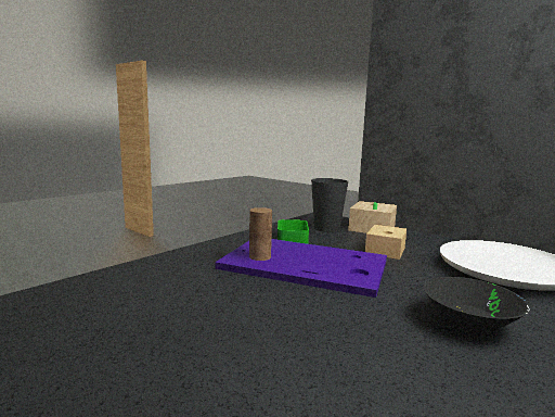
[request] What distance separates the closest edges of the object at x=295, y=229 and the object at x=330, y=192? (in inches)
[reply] 1.2
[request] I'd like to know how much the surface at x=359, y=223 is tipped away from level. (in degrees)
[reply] 90
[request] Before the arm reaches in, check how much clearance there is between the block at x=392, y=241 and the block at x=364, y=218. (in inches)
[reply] 2.2
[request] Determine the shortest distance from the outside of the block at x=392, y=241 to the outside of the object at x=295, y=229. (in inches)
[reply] 3.6
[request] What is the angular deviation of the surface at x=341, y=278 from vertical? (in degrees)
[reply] 88
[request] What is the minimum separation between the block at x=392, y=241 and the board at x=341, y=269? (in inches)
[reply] 0.7
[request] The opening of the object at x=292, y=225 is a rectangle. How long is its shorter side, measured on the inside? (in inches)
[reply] 1.9
